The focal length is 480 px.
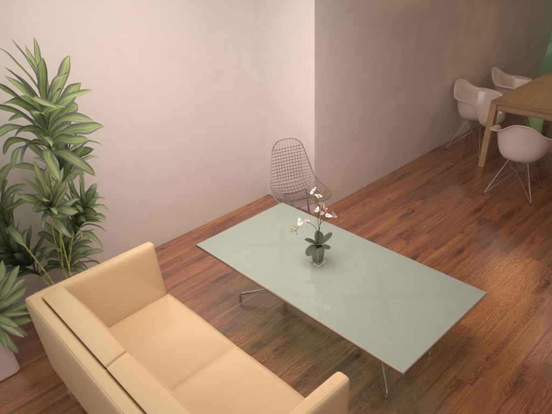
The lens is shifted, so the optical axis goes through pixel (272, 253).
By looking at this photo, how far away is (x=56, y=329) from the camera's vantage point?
258 cm

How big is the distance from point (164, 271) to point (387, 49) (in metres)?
3.22

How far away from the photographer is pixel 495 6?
20.2 feet

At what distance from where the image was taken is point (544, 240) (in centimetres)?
449

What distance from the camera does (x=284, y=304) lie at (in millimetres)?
3900

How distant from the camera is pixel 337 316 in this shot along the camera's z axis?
2.91m

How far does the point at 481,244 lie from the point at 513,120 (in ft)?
12.4

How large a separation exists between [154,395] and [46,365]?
5.71ft

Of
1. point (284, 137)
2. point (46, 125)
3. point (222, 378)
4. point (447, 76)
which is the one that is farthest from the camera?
point (447, 76)

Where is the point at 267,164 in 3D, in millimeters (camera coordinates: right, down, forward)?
(-61, -999, 5369)

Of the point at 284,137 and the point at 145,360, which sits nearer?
the point at 145,360

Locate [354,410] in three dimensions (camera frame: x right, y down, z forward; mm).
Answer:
(516, 993, 3003)

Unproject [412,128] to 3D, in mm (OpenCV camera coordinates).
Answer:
(1732, -1540, 5879)

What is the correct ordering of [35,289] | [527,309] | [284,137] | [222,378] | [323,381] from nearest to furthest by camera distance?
1. [222,378]
2. [323,381]
3. [527,309]
4. [35,289]
5. [284,137]

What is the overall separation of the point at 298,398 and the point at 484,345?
1612mm

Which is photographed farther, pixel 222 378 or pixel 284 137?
pixel 284 137

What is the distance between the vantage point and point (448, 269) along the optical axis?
419 centimetres

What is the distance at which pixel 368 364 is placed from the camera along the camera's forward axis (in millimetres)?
3319

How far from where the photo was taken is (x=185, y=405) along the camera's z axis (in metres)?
2.10

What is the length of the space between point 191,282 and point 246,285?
495 millimetres

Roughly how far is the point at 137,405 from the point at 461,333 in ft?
8.02

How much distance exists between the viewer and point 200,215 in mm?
4963

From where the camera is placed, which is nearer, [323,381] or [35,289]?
[323,381]
